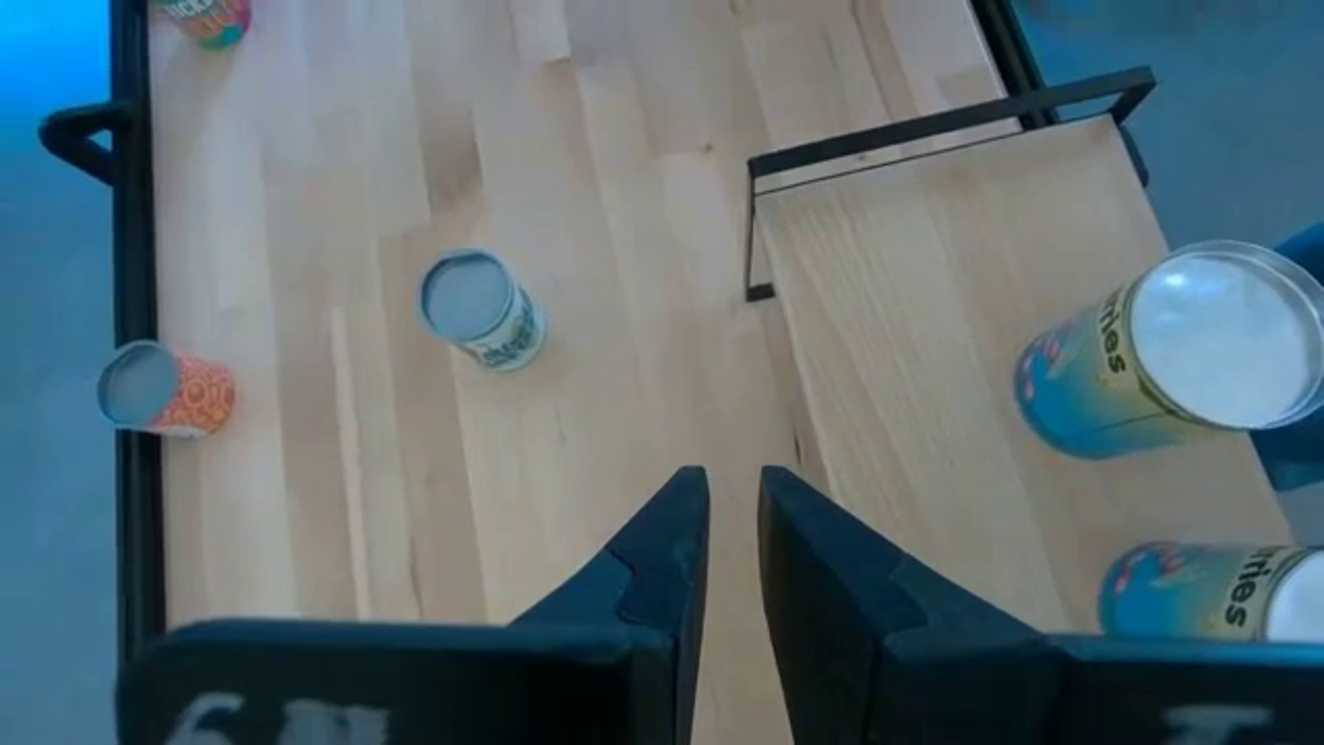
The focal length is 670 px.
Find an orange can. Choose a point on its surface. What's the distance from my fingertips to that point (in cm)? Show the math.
Where the fingertips would meet: pixel (729, 495), depth ≈ 11.0 cm
Orange can: pixel (162, 390), depth ≈ 47.5 cm
Ahead = object depth - fingertip depth = 47.5 - 11.0 = 36.5 cm
Right of the fingertips ≈ -37.3 cm
Down from the fingertips ≈ -1.1 cm
Straight-line distance = √(ahead² + right² + down²) = √(36.5² + (-37.3)² + (-1.1)²) = 52.2 cm
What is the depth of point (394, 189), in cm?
55.9
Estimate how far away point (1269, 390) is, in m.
0.228
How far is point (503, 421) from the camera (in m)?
0.504
